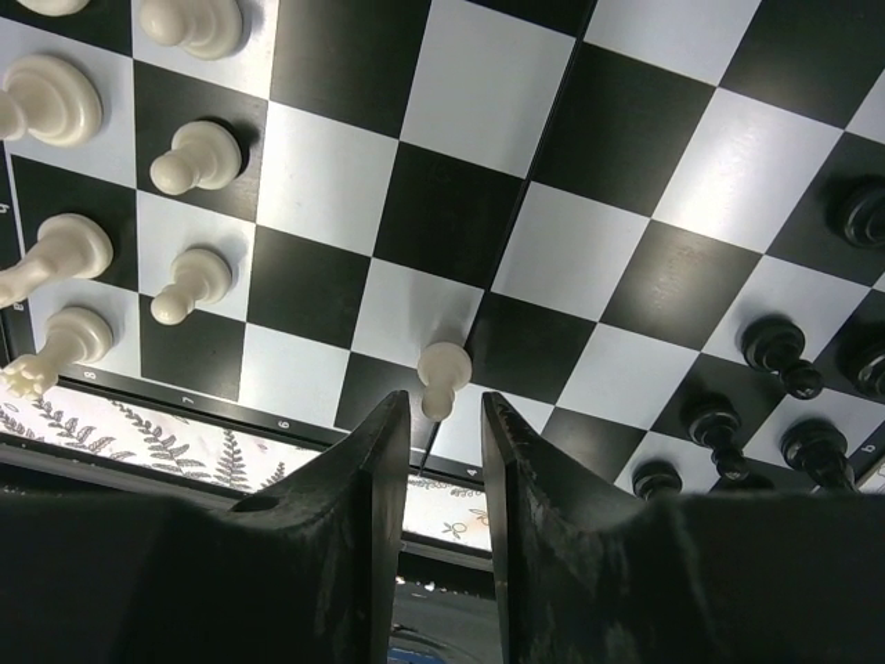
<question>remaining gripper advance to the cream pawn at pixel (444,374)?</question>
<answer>0.9 centimetres</answer>
